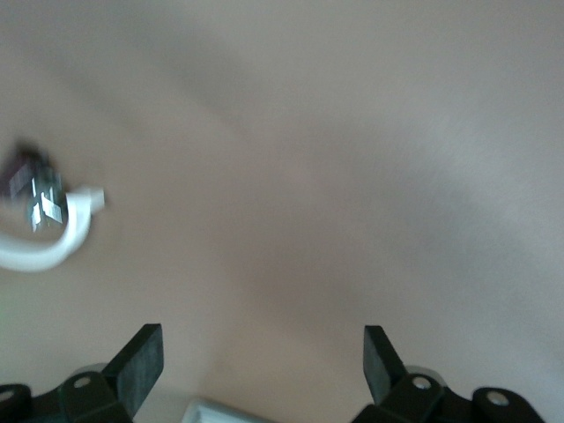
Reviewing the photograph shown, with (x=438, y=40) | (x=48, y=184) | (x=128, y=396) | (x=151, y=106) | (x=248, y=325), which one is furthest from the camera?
(x=248, y=325)

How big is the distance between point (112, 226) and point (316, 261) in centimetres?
22.7

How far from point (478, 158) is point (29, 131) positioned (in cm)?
42.7

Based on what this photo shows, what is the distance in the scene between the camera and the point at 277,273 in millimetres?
384

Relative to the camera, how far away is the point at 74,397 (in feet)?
0.317

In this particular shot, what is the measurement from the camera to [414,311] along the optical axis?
393 millimetres

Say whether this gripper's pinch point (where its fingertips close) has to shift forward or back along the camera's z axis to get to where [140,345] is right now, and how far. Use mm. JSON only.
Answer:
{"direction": "back", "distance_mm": 37}

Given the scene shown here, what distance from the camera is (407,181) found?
325 mm

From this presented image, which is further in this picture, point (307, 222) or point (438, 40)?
point (307, 222)

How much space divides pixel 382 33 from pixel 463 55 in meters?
0.068

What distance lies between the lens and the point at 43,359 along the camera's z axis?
1.586 feet

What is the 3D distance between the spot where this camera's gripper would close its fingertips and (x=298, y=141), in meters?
0.201

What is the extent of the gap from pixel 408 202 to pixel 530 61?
14.8cm

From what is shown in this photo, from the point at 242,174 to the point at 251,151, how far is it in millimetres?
26

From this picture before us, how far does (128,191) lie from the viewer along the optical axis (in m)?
0.352

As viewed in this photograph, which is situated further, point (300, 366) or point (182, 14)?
point (300, 366)

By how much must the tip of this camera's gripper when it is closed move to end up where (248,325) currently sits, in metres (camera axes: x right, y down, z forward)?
(-0.034, 0.075, 0.258)

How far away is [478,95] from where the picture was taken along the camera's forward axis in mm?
286

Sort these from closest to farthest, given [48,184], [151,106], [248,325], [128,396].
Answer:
[128,396]
[151,106]
[48,184]
[248,325]

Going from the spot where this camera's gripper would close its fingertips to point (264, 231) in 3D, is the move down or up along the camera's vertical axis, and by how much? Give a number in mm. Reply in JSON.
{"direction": "up", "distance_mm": 45}

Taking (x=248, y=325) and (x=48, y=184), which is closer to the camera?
(x=48, y=184)

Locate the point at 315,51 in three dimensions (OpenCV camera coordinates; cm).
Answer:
(2.5, -13.5, 28.1)

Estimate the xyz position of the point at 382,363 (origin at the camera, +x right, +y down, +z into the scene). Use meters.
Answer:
(0.035, 0.053, 0.121)

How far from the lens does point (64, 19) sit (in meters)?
0.285

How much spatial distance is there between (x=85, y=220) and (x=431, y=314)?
1.309ft

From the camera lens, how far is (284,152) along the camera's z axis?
1.053ft

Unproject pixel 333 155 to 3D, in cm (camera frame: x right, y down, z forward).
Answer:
(4.5, -5.6, 31.9)
